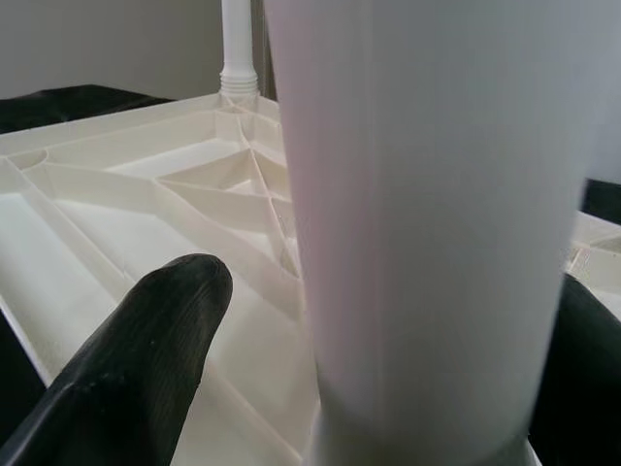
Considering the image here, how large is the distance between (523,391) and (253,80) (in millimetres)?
437

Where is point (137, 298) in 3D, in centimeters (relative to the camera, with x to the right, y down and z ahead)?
(-3.1, 1.2, 7.0)

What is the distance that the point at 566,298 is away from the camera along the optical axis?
0.216 feet

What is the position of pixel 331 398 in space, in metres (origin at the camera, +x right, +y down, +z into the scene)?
(0.003, 0.027, 0.063)

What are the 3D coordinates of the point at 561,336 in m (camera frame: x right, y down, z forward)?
(0.040, 0.017, 0.063)

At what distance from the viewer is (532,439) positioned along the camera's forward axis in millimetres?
66

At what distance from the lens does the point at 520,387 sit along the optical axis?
60mm

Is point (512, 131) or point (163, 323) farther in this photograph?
point (163, 323)

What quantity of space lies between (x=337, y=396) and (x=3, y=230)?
0.281 metres

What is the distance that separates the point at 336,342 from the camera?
58mm

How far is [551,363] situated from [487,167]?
0.128ft

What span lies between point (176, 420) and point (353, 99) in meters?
0.060

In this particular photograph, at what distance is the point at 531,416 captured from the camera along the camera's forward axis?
6.5 centimetres

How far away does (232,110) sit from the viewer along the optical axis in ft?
1.413

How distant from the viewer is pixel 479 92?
0.041 meters

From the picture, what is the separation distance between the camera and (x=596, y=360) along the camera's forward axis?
0.058 m

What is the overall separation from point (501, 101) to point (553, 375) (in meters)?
0.047

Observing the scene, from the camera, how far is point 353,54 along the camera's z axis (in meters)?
0.041

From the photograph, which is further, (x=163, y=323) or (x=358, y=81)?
(x=163, y=323)

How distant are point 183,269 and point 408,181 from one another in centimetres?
5.4
